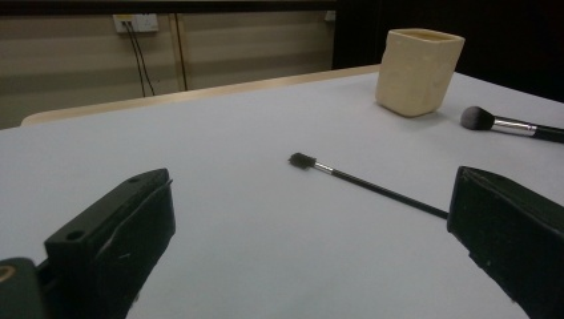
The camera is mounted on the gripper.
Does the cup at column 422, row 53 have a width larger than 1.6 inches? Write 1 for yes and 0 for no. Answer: 1
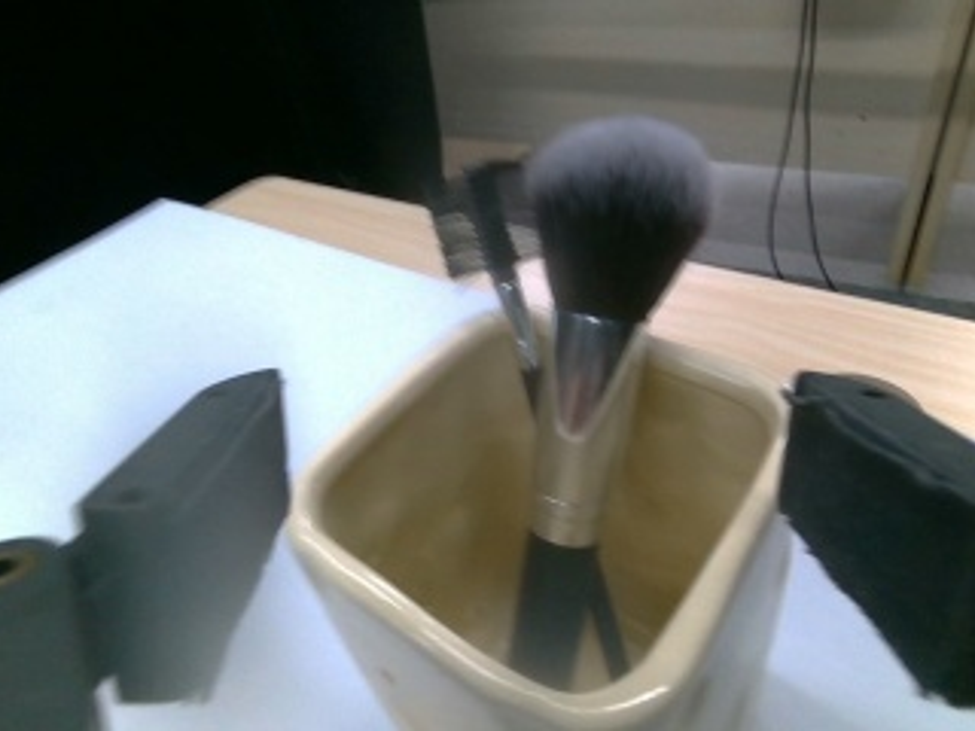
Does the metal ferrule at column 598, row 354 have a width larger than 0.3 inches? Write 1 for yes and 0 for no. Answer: 1
